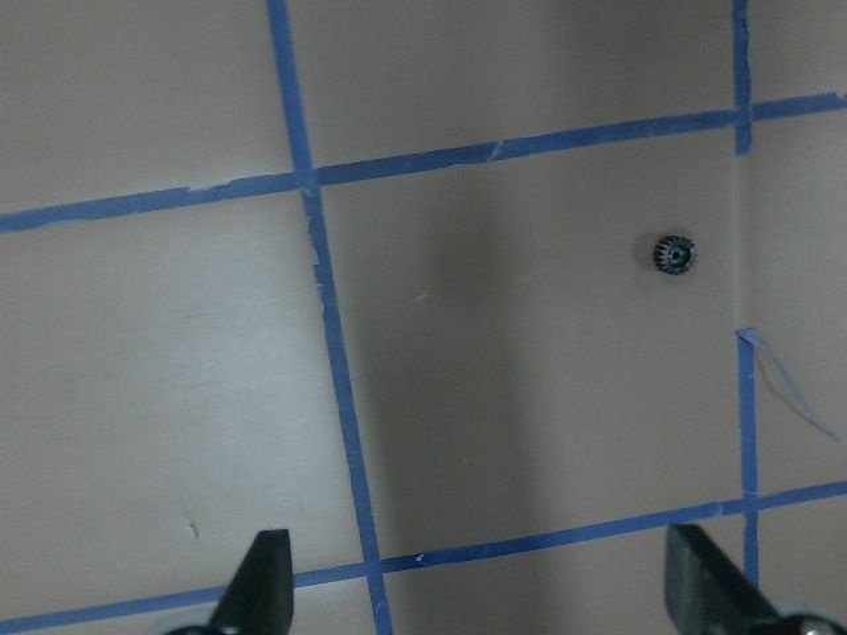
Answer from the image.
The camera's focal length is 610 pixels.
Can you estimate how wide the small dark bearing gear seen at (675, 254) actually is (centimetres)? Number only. 2.4
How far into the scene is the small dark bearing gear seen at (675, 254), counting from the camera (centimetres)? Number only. 35.0
